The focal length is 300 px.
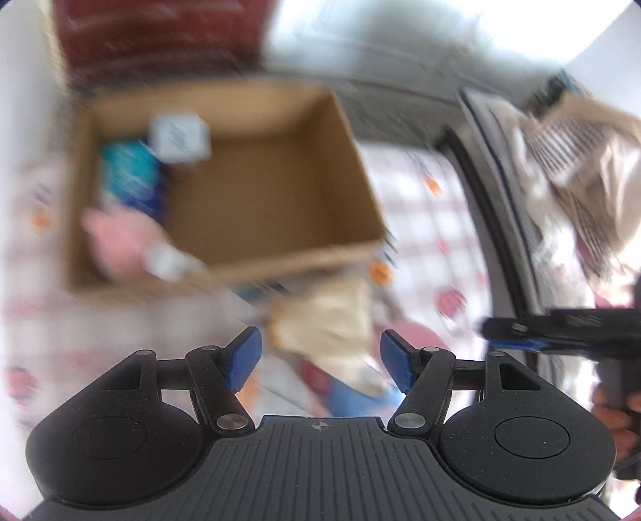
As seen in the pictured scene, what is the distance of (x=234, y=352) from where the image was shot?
0.10 meters

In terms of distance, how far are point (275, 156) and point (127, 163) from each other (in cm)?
20.3

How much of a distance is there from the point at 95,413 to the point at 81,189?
0.28 m

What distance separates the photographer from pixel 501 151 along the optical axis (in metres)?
0.52

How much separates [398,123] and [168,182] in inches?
44.07

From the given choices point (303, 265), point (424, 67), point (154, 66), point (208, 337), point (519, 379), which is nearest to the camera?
point (519, 379)

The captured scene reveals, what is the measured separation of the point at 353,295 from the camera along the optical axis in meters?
0.31

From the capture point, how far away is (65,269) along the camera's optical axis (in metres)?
0.18

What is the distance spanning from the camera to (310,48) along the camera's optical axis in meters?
0.96

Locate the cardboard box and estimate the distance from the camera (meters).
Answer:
(353, 160), 0.315 meters

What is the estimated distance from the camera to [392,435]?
0.190 ft

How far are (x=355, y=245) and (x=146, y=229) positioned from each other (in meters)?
0.22

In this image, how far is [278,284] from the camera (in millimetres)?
352

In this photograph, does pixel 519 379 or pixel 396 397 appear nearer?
pixel 519 379

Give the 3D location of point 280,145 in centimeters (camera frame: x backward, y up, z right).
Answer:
(-40.7, 17.3, -6.1)

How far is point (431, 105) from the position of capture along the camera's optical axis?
133.2cm

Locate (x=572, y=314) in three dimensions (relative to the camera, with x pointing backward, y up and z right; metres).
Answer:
(-0.143, -0.031, 0.161)
